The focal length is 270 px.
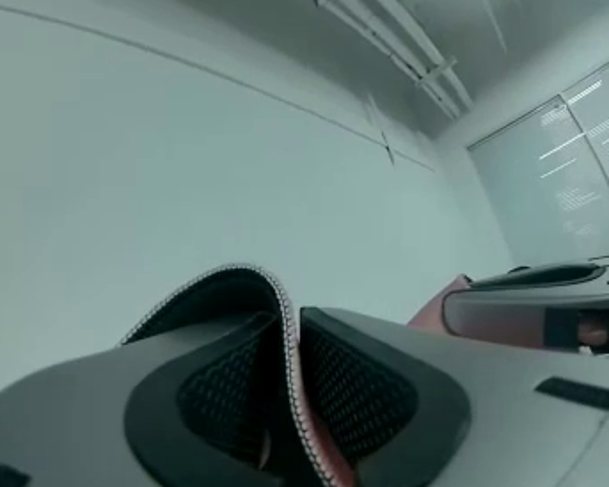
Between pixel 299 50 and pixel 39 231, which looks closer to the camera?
pixel 39 231

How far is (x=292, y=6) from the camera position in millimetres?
1540

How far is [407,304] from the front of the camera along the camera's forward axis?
3.992ft

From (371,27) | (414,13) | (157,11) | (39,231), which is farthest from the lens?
(414,13)

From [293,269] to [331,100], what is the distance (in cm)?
104.0

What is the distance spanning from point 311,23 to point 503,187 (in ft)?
7.362

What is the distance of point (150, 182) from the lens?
1.919 feet

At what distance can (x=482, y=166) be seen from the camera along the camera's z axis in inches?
90.58

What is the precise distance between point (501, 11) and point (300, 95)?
2.663m

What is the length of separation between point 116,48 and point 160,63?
15.2 cm

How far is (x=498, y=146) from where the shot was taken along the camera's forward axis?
2.190 metres

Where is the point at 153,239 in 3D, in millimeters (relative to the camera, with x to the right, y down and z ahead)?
(-344, 0, 565)

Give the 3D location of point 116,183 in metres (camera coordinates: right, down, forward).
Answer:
(-0.436, -0.122, 0.526)

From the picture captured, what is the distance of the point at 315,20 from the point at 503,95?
197.6 centimetres

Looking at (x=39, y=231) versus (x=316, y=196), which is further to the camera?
(x=316, y=196)

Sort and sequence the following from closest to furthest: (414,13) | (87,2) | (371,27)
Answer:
(87,2) < (371,27) < (414,13)

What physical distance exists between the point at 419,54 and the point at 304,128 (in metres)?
1.298

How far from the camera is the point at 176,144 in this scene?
0.658 metres

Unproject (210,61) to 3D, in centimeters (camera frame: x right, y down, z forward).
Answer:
(-35.7, -68.2, 82.4)

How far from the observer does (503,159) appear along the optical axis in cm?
217.1

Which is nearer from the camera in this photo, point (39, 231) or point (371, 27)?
point (39, 231)

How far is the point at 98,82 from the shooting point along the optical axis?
1.702 feet

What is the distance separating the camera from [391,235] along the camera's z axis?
4.296 ft
